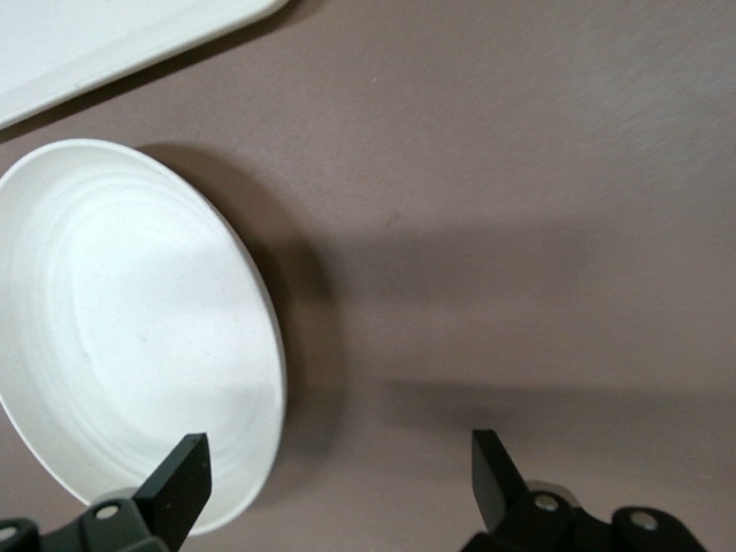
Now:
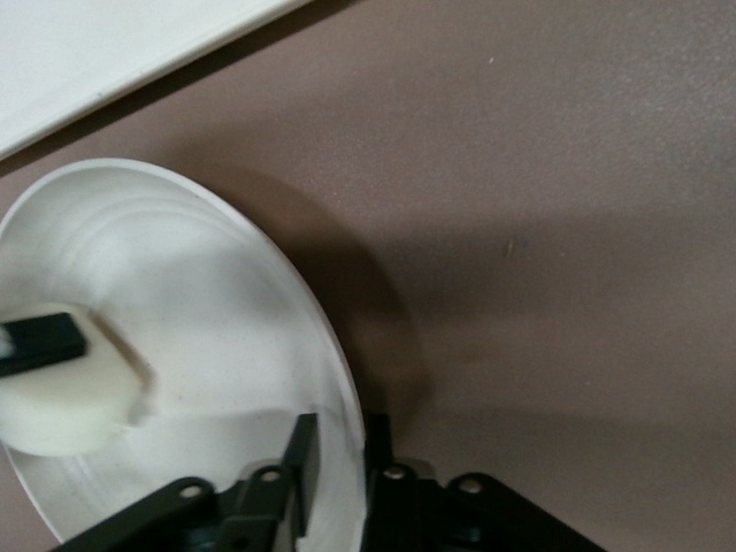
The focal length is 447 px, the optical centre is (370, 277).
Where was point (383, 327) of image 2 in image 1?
[299, 279]
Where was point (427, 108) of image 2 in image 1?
[330, 112]
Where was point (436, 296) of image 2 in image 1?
[337, 255]
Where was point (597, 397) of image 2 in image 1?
[448, 332]
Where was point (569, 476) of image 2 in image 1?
[431, 393]
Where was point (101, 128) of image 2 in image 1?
[78, 112]
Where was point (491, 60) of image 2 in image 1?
[374, 79]
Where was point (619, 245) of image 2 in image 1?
[460, 219]
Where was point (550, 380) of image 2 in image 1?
[416, 319]
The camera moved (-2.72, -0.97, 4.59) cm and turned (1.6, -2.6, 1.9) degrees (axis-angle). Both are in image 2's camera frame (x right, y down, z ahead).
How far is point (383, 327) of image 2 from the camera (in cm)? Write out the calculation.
In image 1: (299, 279)
Lens distortion: small
Without the rotation = (299, 279) rotated by (-1.6, 2.6, -1.9) degrees = (320, 293)
Shift in x = 320 - 383 = -63 px
Pixels from centre = 320 - 370 = -50 px
Depth = (focal length * move right - pixels from centre * move ahead) / shift = (447 * (-2.72) - (-50) * 4.59) / (-63) = (-1215.84 - (-229.5)) / (-63) = -986.34 / (-63) = 15.7 cm
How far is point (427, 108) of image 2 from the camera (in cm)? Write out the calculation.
In image 1: (330, 112)
Lens distortion: small
Without the rotation = (330, 112) rotated by (-1.6, 2.6, -1.9) degrees = (346, 128)
Shift in x = 346 - 427 = -81 px
Pixels from centre = 346 - 370 = -24 px
Depth = (focal length * move right - pixels from centre * move ahead) / shift = (447 * (-2.72) - (-24) * 4.59) / (-81) = (-1215.84 - (-110.16)) / (-81) = -1105.68 / (-81) = 13.7 cm
